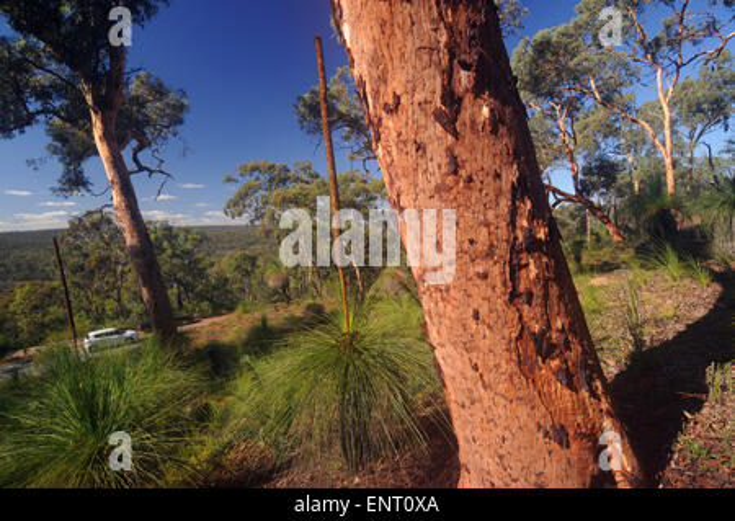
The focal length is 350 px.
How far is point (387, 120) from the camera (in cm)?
190.3
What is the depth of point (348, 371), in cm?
242.5
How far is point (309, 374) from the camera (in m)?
2.456
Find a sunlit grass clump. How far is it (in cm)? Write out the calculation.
Pixel: (347, 387)
Opposite edges: (240, 417), (432, 363)
Span in pixels = √((432 − 240)² + (417 − 363)²) = 199 px
True span ≈ 140.0 cm
Distance from the camera = focal length × true span ÷ span in pixels = 350 × 140.0 ÷ 199 = 246.2 cm
